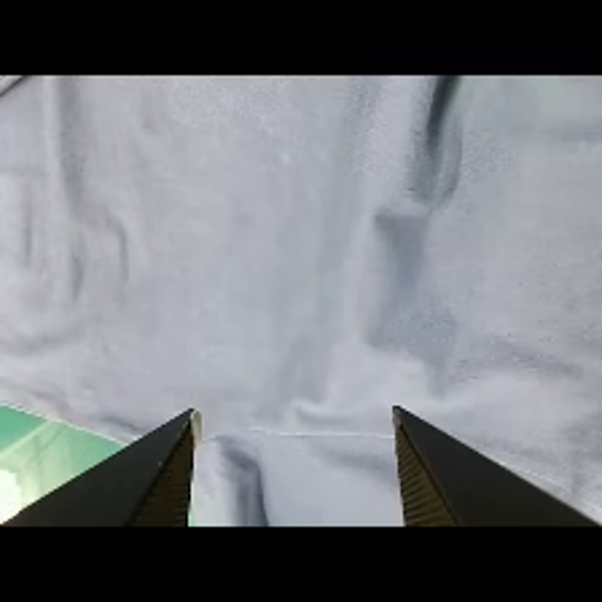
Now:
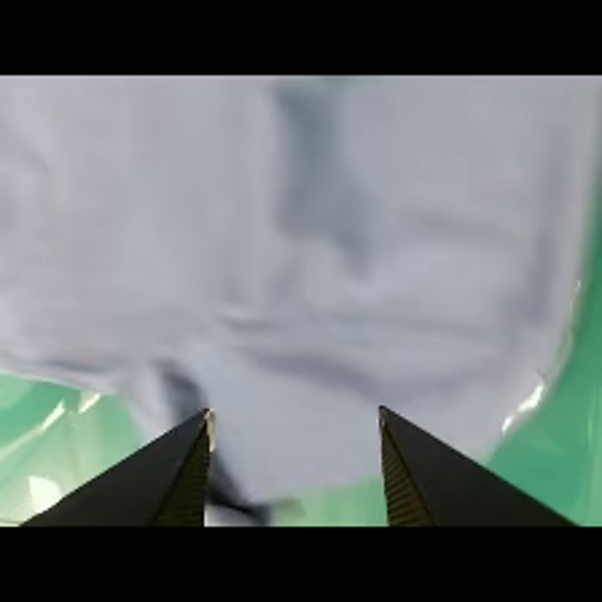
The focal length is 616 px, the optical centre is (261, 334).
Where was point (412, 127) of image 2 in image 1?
[512, 263]
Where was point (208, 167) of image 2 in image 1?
[304, 263]
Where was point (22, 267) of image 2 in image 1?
[97, 320]
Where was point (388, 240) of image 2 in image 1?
[471, 358]
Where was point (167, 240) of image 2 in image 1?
[251, 321]
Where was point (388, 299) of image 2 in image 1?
[462, 411]
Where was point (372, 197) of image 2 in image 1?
[462, 317]
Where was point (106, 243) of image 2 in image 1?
[187, 312]
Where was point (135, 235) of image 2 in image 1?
[219, 310]
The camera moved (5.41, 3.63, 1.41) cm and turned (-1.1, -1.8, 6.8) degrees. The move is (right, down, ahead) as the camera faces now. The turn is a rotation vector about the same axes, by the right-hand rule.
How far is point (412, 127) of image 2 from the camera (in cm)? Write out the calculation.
In image 1: (512, 263)
Lens distortion: small
Corrected for the turn = (512, 263) rotated by (1.1, 1.8, -6.8) degrees = (524, 219)
Disparity in x = 524 - 412 = 112 px
Pixels from centre = 524 - 261 = 263 px
Depth = (focal length × move right - pixels from centre × move ahead) / disparity = (616 × 5.41 - 263 × 1.41) / 112 = (3332.56 - 370.83) / 112 = 2961.73 / 112 = 26.4 cm
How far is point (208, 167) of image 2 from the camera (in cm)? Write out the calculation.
In image 1: (304, 263)
Lens distortion: small
Corrected for the turn = (304, 263) rotated by (1.1, 1.8, -6.8) degrees = (314, 245)
Disparity in x = 314 - 208 = 106 px
Pixels from centre = 314 - 261 = 53 px
Depth = (focal length × move right - pixels from centre × move ahead) / disparity = (616 × 5.41 - 53 × 1.41) / 106 = (3332.56 - 74.73) / 106 = 3257.83 / 106 = 30.7 cm
